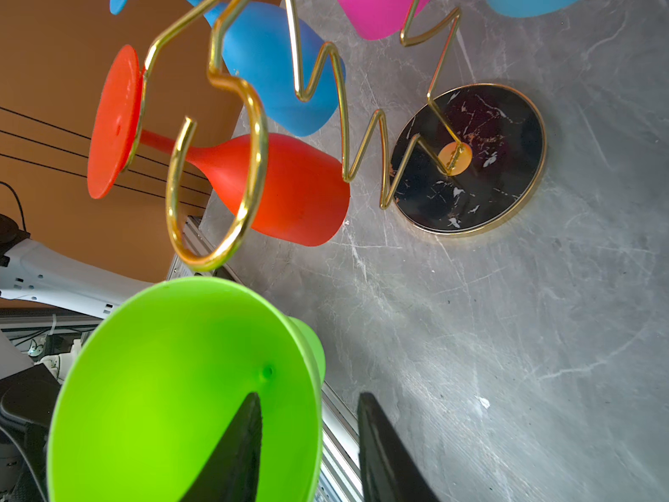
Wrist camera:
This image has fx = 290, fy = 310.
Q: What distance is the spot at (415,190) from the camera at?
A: The spot at (415,190) sits 34.2 centimeters from the camera.
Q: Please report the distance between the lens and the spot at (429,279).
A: The spot at (429,279) sits 34.1 centimeters from the camera.
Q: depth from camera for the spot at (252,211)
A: Looking through the camera, the spot at (252,211) is about 6.4 centimeters away.
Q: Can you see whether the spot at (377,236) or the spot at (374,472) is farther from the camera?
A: In terms of distance to the camera, between the spot at (377,236) and the spot at (374,472) the larger belongs to the spot at (377,236).
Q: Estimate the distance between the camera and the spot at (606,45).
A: The spot at (606,45) appears at a camera distance of 27.5 centimeters.
